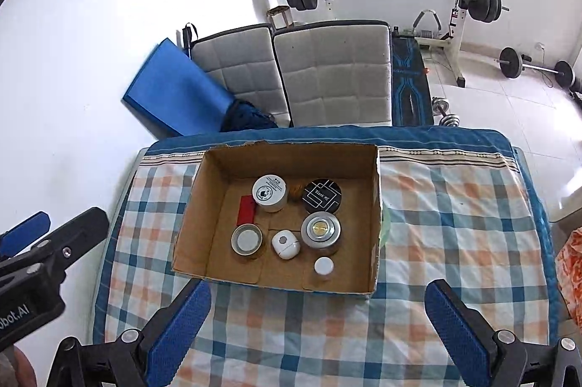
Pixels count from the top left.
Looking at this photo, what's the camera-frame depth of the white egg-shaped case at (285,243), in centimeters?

Around 46 centimeters.

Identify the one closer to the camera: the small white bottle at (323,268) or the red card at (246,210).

The closer one is the small white bottle.

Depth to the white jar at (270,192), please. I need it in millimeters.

Somewhere near 489 millimeters.

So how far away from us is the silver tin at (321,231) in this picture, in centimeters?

The depth is 42 centimeters.

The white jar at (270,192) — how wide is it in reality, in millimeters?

I'd put it at 73 millimeters.

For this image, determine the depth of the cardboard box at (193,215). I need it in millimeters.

It's roughly 443 millimeters from the lens.

